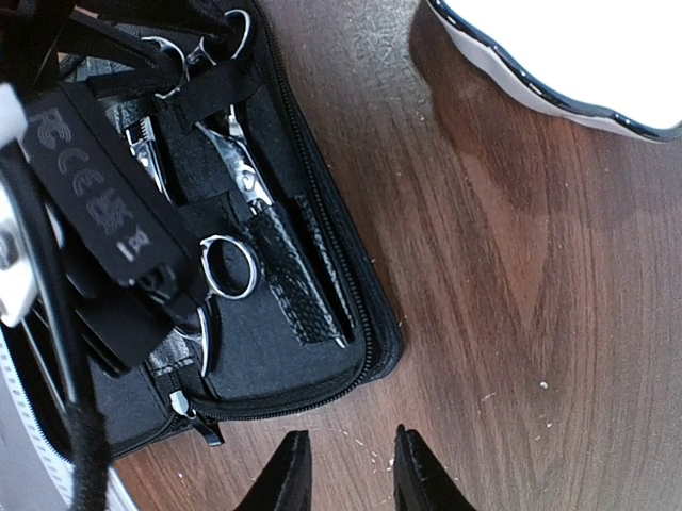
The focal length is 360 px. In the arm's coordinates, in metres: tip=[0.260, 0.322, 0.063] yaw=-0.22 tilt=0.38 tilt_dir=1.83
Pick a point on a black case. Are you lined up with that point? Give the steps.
Black case: at (269, 373)
Spot straight below the gripper: (372, 384)
Offset right in the image ~ -0.043 m
Offset up in the image ~ 0.002 m
Image right, in the arm's axes = (cos(yaw), sin(yaw)) = (cos(-0.22), sin(-0.22)) = (0.976, -0.218)
Image up, in the arm's axes = (-sin(yaw), cos(yaw)) = (0.218, 0.976)
Move = offset right * image right + offset up * image up = -0.043 * (0.976, -0.218) + 0.002 * (0.218, 0.976) = (-0.042, 0.011) m
Target = tip + move = (0.260, 0.322) + (-0.042, 0.011) = (0.218, 0.333) m
Distance to move = sqrt((-0.042)**2 + 0.011**2) = 0.043 m
Lined up (within 0.02 m)? 0.043 >= 0.02, so no
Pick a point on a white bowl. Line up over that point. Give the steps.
White bowl: at (593, 63)
Spot straight below the gripper: (372, 384)
Offset right in the image ~ 0.068 m
Offset up in the image ~ 0.106 m
Image right, in the arm's axes = (cos(yaw), sin(yaw)) = (cos(-0.22), sin(-0.22)) = (0.976, -0.218)
Image up, in the arm's axes = (-sin(yaw), cos(yaw)) = (0.218, 0.976)
Move = offset right * image right + offset up * image up = 0.068 * (0.976, -0.218) + 0.106 * (0.218, 0.976) = (0.089, 0.089) m
Target = tip + move = (0.260, 0.322) + (0.089, 0.089) = (0.349, 0.411) m
Distance to move = sqrt(0.089**2 + 0.089**2) = 0.126 m
Lined up to begin with (within 0.02 m)? 0.126 >= 0.02, so no
